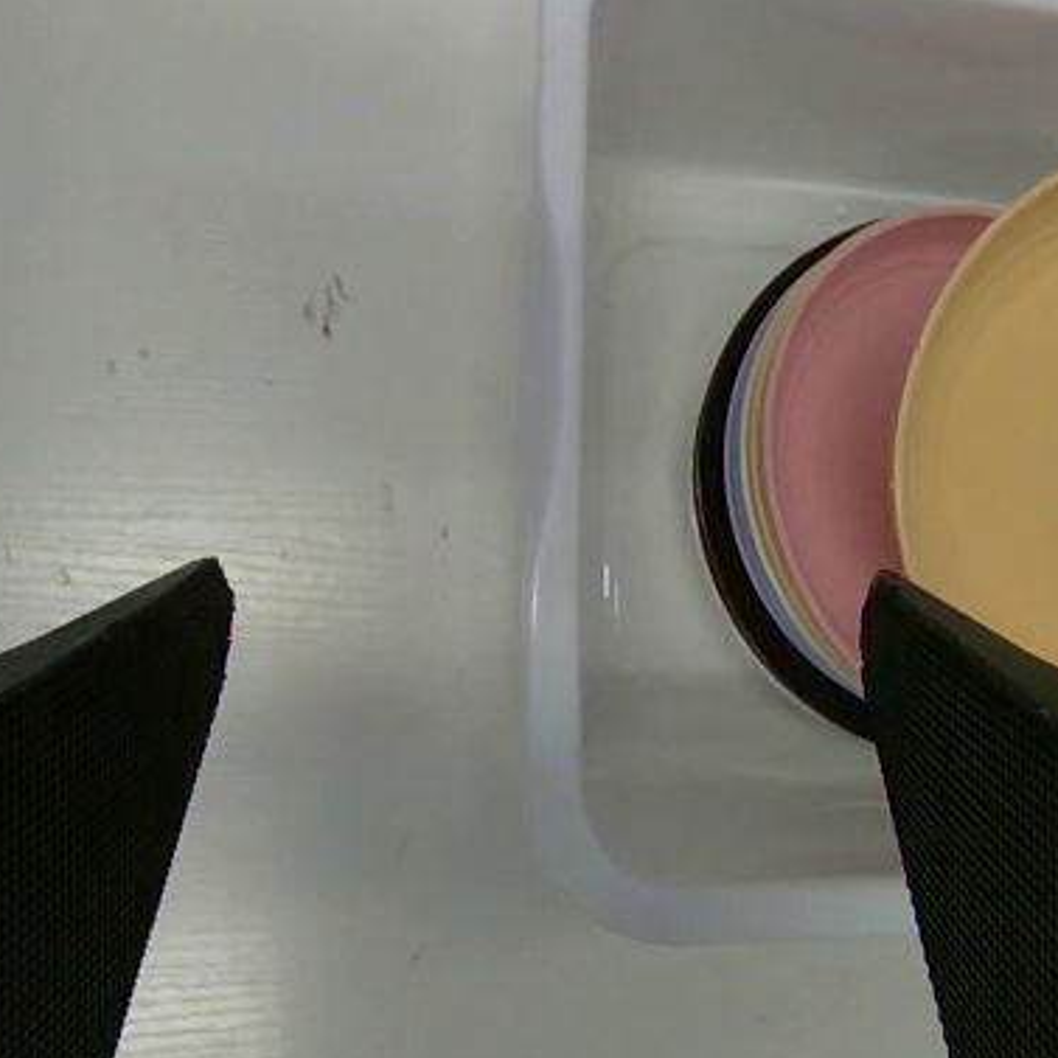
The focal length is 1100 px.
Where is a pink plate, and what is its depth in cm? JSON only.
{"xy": [832, 388], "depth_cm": 40.4}
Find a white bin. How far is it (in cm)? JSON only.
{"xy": [770, 77], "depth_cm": 41.9}
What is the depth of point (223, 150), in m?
0.44
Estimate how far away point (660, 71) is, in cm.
41.0
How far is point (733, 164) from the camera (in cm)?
48.5
